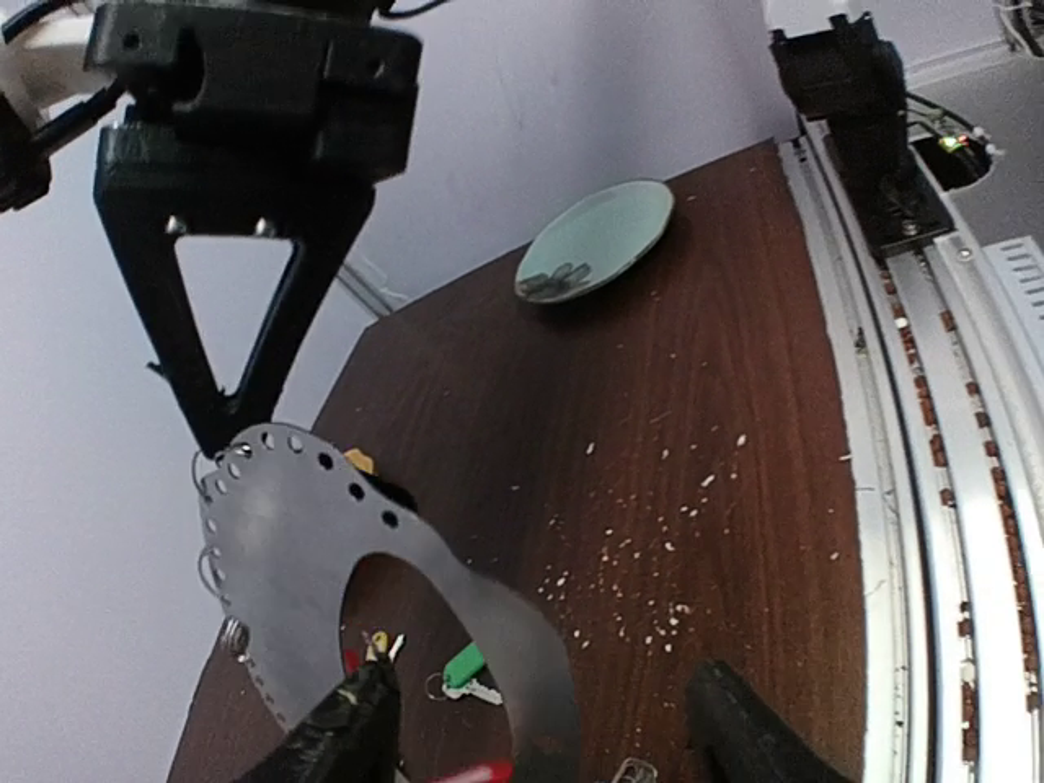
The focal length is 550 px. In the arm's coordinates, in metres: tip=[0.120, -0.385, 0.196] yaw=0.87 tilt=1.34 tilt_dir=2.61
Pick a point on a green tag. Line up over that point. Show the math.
Green tag: pixel (454, 677)
Spot straight below the gripper: (780, 776)
Gap right in the image ≈ -0.195 m
Gap up in the image ≈ 0.093 m
Image right, in the arm's axes = (cos(yaw), sin(yaw)) = (cos(0.87), sin(0.87)) = (0.645, 0.764)
Image up, in the arm's axes = (-sin(yaw), cos(yaw)) = (-0.764, 0.645)
Move = gap right · image right + gap up · image up = -0.195 · (0.645, 0.764) + 0.093 · (-0.764, 0.645) = (-0.197, -0.089) m
Target = tip + move = (0.120, -0.385) + (-0.197, -0.089) = (-0.077, -0.474) m
Distance to move = √((-0.197)² + (-0.089)²) = 0.216 m
Lined up already (within 0.02 m)? 0.216 ≥ 0.02, so no
